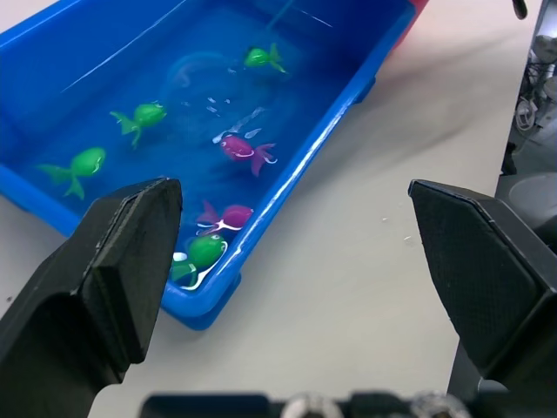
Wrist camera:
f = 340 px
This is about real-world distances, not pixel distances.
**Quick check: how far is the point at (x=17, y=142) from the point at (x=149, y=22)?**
0.130 metres

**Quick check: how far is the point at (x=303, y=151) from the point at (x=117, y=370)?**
0.153 metres

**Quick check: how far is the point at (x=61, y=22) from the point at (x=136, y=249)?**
0.215 metres

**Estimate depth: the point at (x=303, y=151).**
0.197 metres

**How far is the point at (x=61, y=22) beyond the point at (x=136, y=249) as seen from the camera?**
0.143 metres

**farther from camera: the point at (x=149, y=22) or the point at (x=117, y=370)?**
The point at (x=149, y=22)

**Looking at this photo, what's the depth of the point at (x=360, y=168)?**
0.292 metres

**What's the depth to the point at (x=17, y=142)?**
0.213 metres

